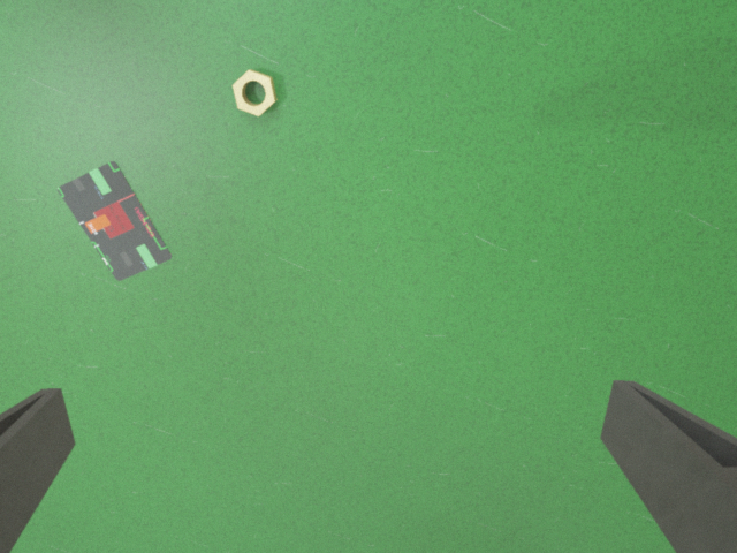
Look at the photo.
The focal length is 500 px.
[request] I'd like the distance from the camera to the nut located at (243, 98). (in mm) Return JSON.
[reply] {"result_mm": 333}
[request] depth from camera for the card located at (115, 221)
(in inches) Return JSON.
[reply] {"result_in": 14.7}
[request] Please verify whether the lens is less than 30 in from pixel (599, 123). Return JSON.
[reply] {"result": true}
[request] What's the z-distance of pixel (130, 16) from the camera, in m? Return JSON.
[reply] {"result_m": 0.319}
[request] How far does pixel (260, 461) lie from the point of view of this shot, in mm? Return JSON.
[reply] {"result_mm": 478}
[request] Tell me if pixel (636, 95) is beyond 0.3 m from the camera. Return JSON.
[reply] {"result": true}
